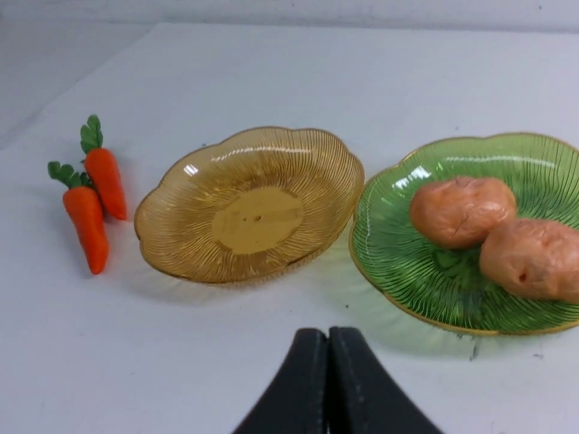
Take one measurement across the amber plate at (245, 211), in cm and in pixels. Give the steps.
Actual size ≈ 23.7 cm
Edges: (141, 252), (359, 162)
Size in the image = √((359 - 141)² + (252 - 162)²) = 236 px
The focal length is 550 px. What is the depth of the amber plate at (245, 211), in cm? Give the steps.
Distance = focal length × actual size / size in the image = 550 × 23.7 / 236 = 55.2 cm
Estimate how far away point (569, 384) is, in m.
0.396
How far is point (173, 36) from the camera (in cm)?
106.2
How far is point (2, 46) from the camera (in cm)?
124.2
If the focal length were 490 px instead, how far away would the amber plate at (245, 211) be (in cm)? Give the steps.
Distance = focal length × actual size / size in the image = 490 × 23.7 / 236 = 49.2 cm
